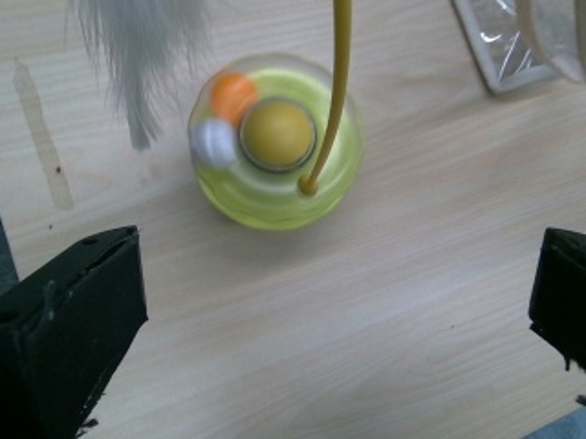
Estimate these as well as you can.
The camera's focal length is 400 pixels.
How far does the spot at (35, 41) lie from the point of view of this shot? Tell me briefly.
Roughly 230 millimeters from the viewpoint.

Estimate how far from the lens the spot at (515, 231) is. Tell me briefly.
Looks like 274 millimeters.

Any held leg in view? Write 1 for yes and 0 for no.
0

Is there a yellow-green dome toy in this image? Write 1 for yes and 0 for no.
1

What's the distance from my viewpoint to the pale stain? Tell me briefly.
About 226 millimeters from the camera.

